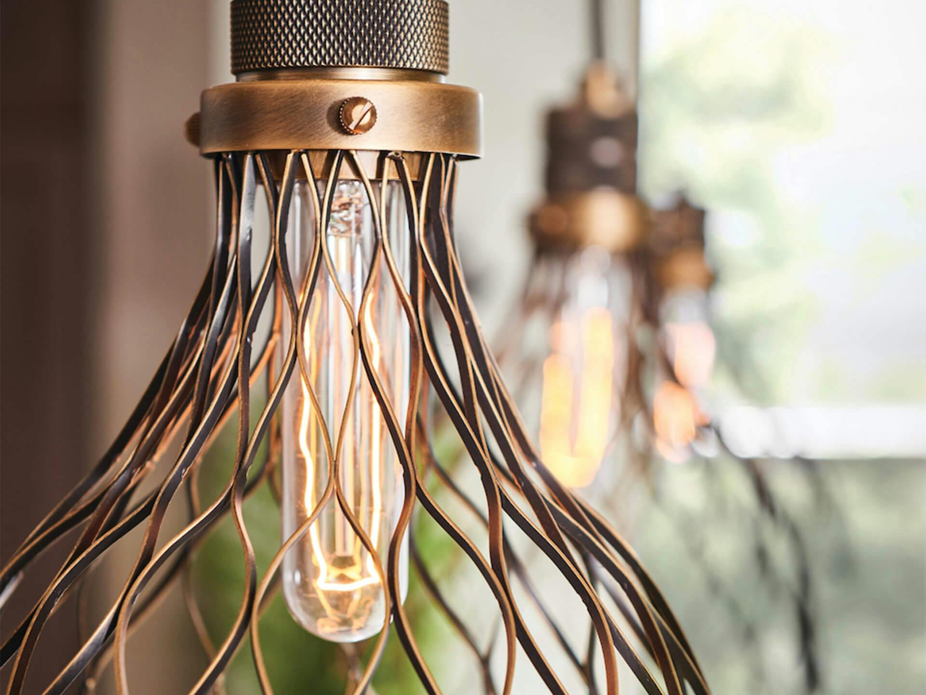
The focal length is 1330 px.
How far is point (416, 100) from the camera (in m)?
0.365
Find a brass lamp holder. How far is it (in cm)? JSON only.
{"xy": [592, 172], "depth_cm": 59.2}
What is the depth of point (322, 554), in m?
0.388
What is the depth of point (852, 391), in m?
0.796
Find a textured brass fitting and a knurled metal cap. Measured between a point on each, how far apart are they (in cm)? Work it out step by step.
Textured brass fitting: at (324, 125), depth ≈ 36.0 cm
Knurled metal cap: at (590, 150), depth ≈ 59.5 cm
Offset across the image ≈ 9.9 cm
Depth offset = 59.5 - 36.0 = 23.5 cm
Distance = √(offset across the image² + depth offset²) = √(9.9² + 23.5²) = 25.5 cm
